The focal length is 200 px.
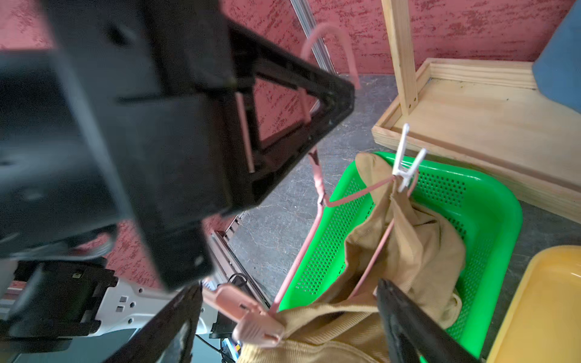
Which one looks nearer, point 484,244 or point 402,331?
point 402,331

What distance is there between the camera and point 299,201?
0.600 meters

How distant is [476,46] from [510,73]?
0.319 feet

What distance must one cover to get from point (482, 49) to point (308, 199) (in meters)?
0.524

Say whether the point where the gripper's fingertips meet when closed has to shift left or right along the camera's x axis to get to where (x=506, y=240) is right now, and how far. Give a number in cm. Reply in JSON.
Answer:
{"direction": "right", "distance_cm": 28.8}

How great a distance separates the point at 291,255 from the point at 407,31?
20.69 inches

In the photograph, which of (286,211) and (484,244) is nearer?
(484,244)

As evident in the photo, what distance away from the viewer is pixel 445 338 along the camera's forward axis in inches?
2.53

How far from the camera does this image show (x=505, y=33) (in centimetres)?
41.7

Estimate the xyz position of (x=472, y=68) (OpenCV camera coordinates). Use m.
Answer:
(0.425, -0.232, 0.464)

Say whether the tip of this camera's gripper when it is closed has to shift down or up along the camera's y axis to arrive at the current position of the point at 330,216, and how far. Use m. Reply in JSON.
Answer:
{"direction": "down", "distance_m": 0.026}

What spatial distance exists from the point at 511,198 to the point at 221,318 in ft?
1.638

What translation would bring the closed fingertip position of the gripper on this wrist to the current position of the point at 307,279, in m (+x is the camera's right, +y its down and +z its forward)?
(0.042, 0.142, 0.319)

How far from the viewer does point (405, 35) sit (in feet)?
1.307

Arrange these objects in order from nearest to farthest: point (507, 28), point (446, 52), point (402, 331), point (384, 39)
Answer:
point (402, 331) < point (507, 28) < point (446, 52) < point (384, 39)

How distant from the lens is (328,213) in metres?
0.428

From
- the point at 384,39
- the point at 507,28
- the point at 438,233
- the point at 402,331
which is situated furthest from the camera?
the point at 384,39

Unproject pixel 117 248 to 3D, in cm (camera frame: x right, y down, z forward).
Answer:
(-47.1, 18.5, 56.5)

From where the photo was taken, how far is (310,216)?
1.821 ft

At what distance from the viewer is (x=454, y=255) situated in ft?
1.074

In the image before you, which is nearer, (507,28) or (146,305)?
(146,305)

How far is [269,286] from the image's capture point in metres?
0.523

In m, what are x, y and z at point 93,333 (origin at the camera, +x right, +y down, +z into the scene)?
(-0.229, 0.172, 0.240)

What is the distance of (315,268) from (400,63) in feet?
1.444

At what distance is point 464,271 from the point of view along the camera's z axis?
0.340 m

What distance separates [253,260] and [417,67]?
710mm

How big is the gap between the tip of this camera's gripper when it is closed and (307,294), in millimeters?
371
